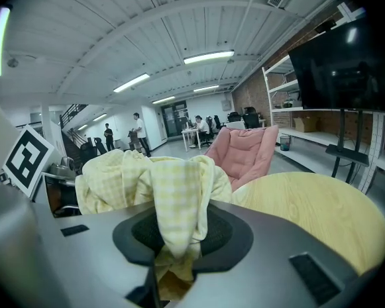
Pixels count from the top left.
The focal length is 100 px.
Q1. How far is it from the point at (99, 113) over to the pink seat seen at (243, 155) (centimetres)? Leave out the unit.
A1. 679.5

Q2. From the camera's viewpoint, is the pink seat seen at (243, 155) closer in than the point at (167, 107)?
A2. yes

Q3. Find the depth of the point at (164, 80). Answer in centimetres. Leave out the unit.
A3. 323.4

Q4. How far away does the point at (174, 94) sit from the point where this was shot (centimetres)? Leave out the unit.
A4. 464.7

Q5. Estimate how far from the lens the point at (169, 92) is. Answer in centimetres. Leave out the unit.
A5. 454.9

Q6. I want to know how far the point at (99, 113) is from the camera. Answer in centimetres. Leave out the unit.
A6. 401.2

